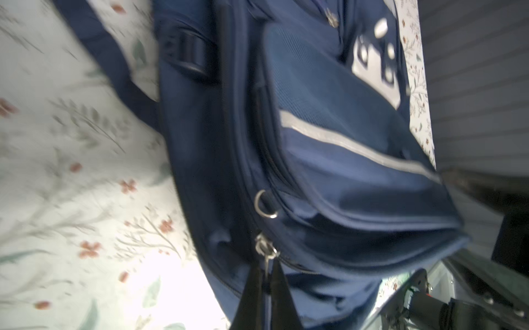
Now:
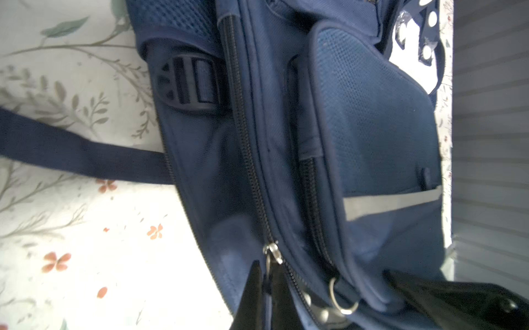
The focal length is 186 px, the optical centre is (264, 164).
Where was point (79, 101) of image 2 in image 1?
[108, 122]
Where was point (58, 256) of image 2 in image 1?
[90, 245]
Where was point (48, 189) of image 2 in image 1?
[86, 192]
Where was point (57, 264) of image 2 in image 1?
[90, 251]
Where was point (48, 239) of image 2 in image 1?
[84, 231]
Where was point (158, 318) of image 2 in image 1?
[169, 301]
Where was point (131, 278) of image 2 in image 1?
[147, 266]
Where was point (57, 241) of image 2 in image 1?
[90, 232]
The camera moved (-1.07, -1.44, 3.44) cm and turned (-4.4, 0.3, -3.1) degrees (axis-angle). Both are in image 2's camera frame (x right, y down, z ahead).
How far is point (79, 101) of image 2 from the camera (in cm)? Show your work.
In image 1: (108, 122)
Lens distortion: small
With the camera's turn undone = (108, 122) rotated by (4.4, -0.3, 3.1) degrees = (106, 98)
Disparity in x = 106 − 79 = 27 px
Pixels from centre = 106 − 264 = -158 px
Depth = (focal length × move right − pixels from centre × move ahead) / disparity = (186 × (-1.07) − (-158) × 3.44) / 27 = (-199.02 − (-543.52)) / 27 = 344.5 / 27 = 12.8 cm
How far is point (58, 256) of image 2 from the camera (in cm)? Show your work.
In image 1: (90, 245)
Lens distortion: small
With the camera's turn undone = (90, 245) rotated by (4.4, -0.3, 3.1) degrees = (89, 220)
Disparity in y = 220 − 256 = -36 px
Pixels from centre = 220 − 164 = 56 px
Depth = (focal length × move down − pixels from centre × move ahead) / disparity = (186 × (-1.44) − 56 × 3.44) / (-36) = (-267.84 − 192.64) / (-36) = -460.48 / (-36) = 12.8 cm
